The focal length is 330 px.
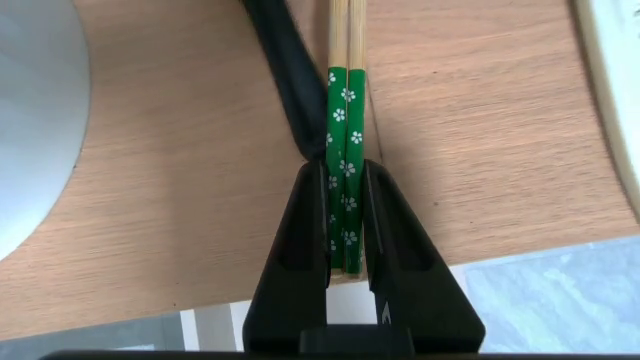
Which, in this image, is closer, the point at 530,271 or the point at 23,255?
the point at 23,255

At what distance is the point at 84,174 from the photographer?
0.464 feet

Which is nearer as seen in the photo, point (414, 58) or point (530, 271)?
point (414, 58)

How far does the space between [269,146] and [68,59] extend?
0.091 metres

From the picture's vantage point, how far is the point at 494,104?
0.142m

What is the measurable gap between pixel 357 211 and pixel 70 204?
0.123 metres

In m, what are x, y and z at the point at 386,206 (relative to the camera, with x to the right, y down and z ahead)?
(0.022, 0.008, 0.106)

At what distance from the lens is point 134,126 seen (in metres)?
0.146

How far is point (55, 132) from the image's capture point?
13.1 centimetres

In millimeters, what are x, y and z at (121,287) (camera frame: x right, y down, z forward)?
(-82, 44, 137)

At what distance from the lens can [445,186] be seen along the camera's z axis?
0.139 metres

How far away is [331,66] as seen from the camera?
0.127 meters

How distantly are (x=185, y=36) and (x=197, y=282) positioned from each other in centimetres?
11.0

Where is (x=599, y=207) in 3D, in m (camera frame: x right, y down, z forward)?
(0.119, 0.011, 0.136)

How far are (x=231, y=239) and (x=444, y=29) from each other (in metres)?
0.133

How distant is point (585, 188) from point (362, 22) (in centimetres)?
11.6

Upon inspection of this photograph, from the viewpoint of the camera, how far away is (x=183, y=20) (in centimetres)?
15.0

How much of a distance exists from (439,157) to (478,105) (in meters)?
0.029

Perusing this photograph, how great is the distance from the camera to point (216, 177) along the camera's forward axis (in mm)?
142

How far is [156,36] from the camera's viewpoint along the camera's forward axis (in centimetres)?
14.9
